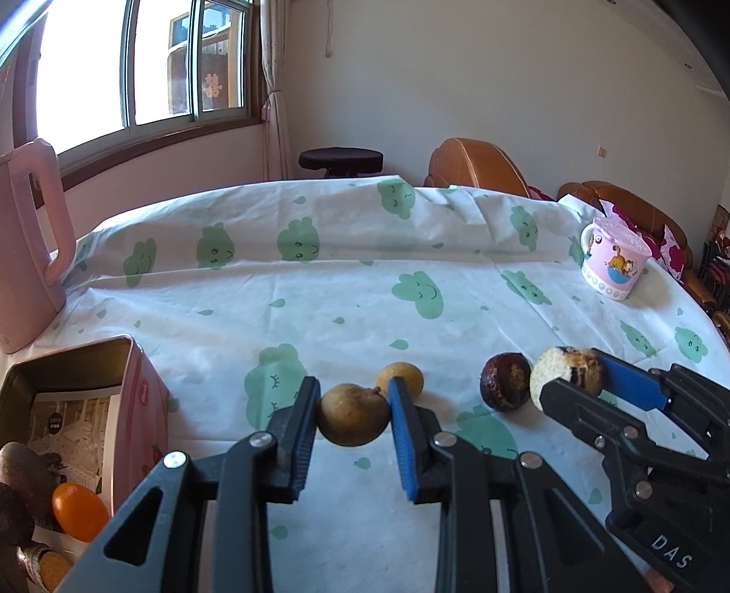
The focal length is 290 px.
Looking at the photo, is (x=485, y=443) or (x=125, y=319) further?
(x=125, y=319)

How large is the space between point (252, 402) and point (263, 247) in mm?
171

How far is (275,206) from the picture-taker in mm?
289

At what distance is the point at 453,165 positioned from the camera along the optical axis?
4.435ft

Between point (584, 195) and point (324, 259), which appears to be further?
point (584, 195)

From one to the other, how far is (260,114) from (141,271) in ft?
6.890

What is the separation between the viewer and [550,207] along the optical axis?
36.4cm

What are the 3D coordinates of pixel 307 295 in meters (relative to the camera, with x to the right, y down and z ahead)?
(-0.049, -0.001, 0.240)

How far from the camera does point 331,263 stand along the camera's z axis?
0.284 meters

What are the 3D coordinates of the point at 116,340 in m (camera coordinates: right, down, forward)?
(-0.147, 0.024, 0.122)

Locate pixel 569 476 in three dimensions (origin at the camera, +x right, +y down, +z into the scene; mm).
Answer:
(126, 106, 115)

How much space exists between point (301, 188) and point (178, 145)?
4.383 feet

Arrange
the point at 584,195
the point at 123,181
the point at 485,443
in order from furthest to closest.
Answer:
the point at 584,195 → the point at 123,181 → the point at 485,443

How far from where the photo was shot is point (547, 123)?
1779 millimetres

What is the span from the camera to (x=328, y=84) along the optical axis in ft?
6.096

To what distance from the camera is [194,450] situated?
4.82 inches

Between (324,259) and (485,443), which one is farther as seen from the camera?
(324,259)

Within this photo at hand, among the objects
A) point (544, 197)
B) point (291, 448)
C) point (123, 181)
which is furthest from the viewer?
point (544, 197)

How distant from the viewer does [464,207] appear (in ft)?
1.071

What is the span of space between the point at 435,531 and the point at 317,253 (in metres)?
0.256

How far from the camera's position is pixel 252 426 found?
0.463 ft

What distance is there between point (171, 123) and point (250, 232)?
4.768ft

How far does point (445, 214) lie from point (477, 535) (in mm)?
313
